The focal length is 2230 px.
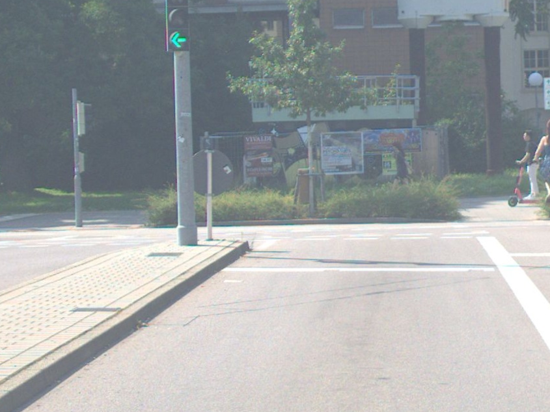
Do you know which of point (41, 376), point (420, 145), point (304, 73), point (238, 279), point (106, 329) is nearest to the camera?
point (41, 376)

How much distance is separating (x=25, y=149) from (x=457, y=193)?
826 inches

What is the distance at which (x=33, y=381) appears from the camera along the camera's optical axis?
12.4 metres

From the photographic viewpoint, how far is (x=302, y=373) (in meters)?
13.7

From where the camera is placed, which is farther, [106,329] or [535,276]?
[535,276]

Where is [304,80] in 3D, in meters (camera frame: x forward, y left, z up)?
(55.46, -0.75, 3.10)

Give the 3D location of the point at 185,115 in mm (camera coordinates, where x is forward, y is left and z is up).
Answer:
(72802, 2920, 2934)

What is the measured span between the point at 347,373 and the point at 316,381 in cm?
34

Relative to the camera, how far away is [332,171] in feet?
181

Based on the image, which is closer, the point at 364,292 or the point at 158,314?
the point at 158,314

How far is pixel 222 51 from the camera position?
7346cm

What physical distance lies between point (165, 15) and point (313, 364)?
2062 inches

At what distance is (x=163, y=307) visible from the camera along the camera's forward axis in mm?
17630

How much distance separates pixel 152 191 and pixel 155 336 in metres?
48.2

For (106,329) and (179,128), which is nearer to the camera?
(106,329)

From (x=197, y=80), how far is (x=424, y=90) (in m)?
11.1

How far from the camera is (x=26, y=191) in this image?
230ft

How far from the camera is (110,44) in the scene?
217 ft

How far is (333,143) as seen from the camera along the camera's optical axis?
181 ft

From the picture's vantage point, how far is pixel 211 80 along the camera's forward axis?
68.0 metres

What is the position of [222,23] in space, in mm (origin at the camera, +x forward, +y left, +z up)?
(75295, 1790, 6123)

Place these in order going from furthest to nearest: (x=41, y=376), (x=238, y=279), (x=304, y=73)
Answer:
(x=304, y=73) → (x=238, y=279) → (x=41, y=376)

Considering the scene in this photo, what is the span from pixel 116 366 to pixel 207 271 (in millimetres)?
7612
